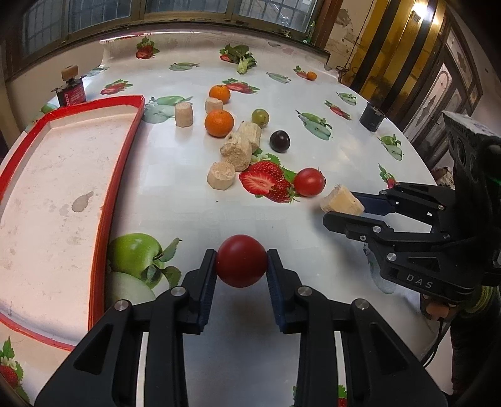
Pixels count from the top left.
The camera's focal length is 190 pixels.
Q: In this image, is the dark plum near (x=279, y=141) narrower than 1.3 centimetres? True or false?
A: false
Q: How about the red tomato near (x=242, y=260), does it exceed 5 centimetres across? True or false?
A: false
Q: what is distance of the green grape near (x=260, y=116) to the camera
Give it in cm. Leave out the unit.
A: 25.0
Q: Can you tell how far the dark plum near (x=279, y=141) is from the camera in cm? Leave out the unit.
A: 22.8
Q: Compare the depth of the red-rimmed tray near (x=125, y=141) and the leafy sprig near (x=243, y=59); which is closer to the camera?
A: red-rimmed tray
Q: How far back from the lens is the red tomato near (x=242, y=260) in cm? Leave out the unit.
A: 10.4
